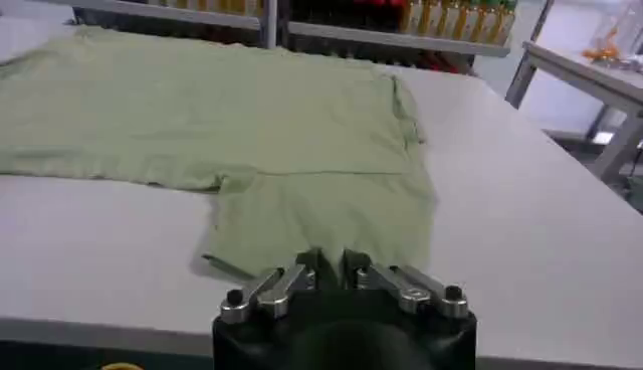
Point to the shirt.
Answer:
(252, 112)

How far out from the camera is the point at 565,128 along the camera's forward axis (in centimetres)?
228.3

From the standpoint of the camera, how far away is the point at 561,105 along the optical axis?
7.277ft

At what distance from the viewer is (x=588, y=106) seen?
7.279ft

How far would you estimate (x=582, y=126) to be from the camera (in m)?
2.277

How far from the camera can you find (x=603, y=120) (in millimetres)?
2250
